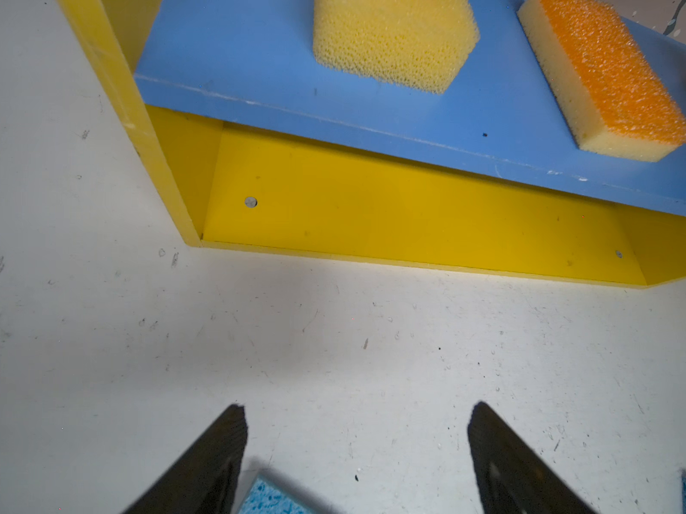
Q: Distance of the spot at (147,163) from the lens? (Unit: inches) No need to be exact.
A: Estimated at 6 in.
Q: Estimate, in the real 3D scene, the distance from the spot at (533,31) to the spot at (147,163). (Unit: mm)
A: ~245 mm
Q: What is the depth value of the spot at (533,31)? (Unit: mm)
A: The depth is 183 mm.
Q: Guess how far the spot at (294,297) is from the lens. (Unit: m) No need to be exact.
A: 0.24 m or so.
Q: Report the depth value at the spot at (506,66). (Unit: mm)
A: 168 mm, roughly.
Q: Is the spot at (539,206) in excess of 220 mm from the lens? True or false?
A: True.
